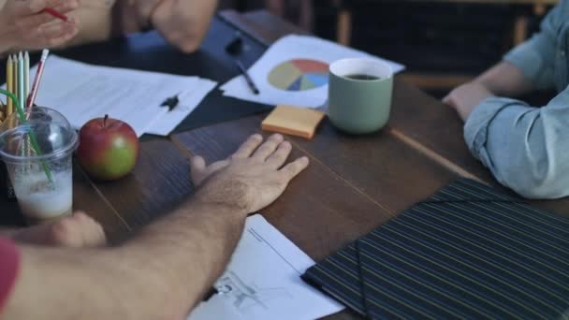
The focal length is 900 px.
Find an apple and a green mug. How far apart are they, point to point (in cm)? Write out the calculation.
Apple: pixel (107, 149), depth ≈ 105.9 cm
Green mug: pixel (359, 94), depth ≈ 115.2 cm
Difference across the image ≈ 31.2 cm
Depth difference = 115.2 - 105.9 = 9.3 cm
Straight-line distance = √(difference across the image² + depth difference²) = √(31.2² + 9.3²) = 32.6 cm
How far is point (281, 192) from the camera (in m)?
1.061
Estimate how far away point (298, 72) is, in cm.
135.2
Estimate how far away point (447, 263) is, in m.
0.952
